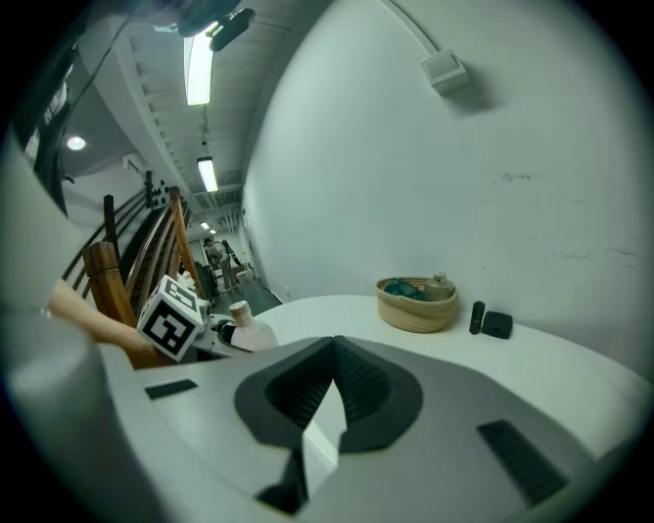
Point <376, 175> sits 43.2cm from the camera.
The distance from point <264, 338> to point <446, 255> is 43.3cm.
The distance from point <257, 243> to point <356, 167> is 267.9cm.
